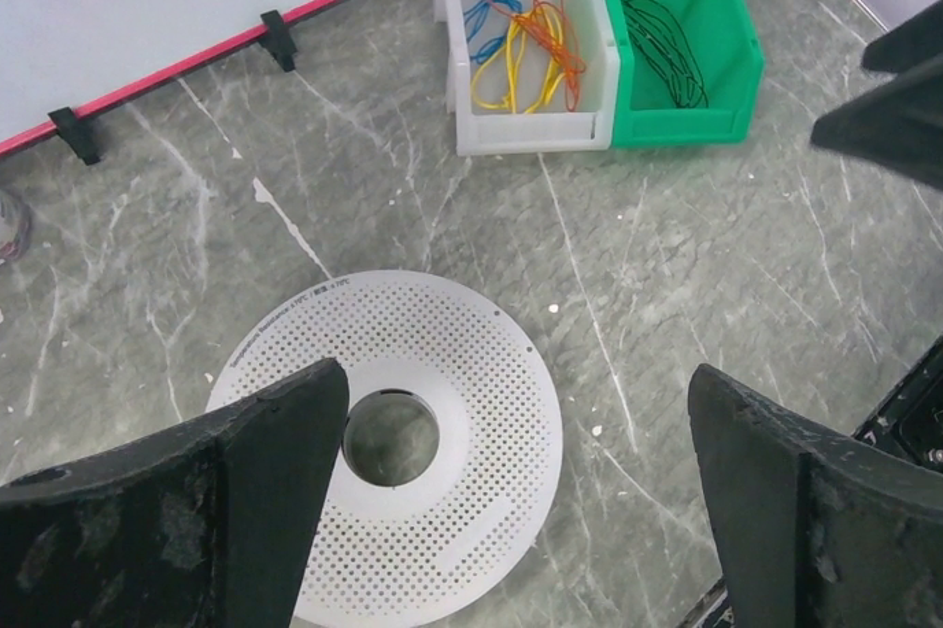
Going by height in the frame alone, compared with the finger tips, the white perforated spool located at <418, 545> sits lower.
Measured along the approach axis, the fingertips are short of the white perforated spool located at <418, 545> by 19 mm.
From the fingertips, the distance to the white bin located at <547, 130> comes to 334 mm.
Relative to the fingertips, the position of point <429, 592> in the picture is lower.
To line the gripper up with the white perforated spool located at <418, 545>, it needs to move 60 mm left.
